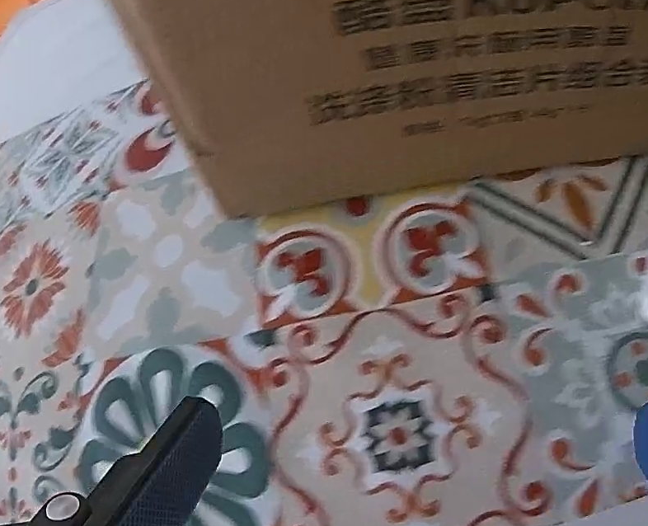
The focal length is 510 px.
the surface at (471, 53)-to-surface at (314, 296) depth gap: 2.0 in
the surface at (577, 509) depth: 5.3 in
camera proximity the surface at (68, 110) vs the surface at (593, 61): the surface at (593, 61)
